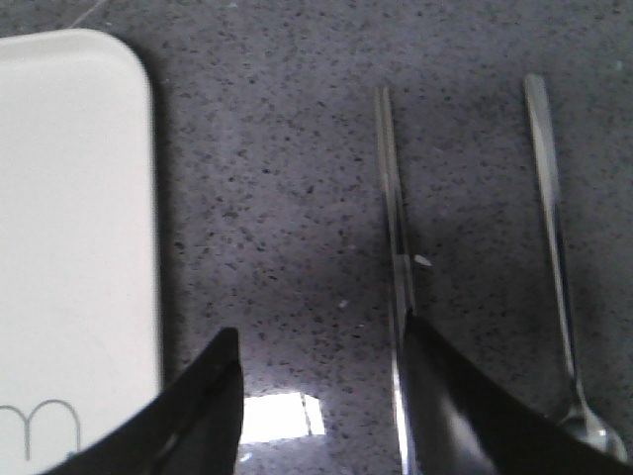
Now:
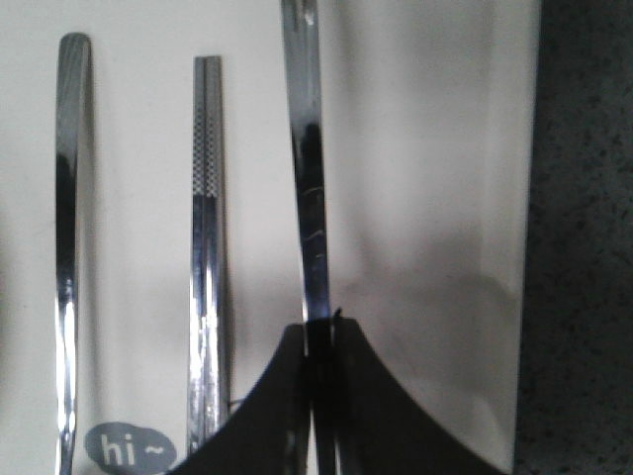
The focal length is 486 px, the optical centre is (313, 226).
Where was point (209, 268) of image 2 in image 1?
out of view
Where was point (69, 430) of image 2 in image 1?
out of view
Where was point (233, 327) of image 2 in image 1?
out of view
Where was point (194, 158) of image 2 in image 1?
out of view
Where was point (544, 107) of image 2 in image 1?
[178, 184]
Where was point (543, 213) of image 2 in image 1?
[184, 246]
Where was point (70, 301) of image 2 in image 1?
out of view
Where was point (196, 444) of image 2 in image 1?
out of view
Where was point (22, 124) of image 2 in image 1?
out of view
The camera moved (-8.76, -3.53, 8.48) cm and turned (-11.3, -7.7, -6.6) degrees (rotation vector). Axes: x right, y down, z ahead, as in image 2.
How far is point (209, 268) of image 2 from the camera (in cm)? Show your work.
Same point in image 1: out of view, so can't triangulate
Estimated depth ≈ 14.8 cm
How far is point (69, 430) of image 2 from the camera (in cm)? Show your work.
Same point in image 1: out of view, so can't triangulate
Estimated depth ≈ 16.0 cm
